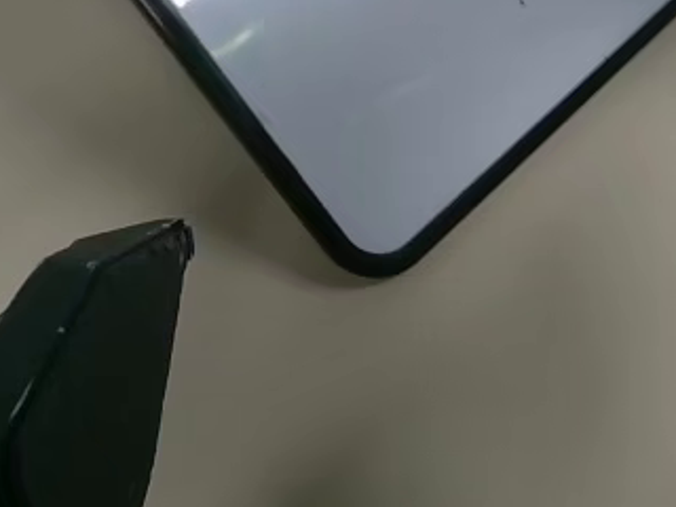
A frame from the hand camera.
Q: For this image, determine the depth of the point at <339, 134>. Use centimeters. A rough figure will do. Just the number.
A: 14
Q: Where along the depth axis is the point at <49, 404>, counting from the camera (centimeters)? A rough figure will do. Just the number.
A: 7
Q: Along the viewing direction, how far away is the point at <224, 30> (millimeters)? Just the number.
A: 135
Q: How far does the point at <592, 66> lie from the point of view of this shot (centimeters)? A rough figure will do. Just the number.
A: 16
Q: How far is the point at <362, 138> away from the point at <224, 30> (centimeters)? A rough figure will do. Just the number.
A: 3
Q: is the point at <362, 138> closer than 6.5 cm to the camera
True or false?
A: False
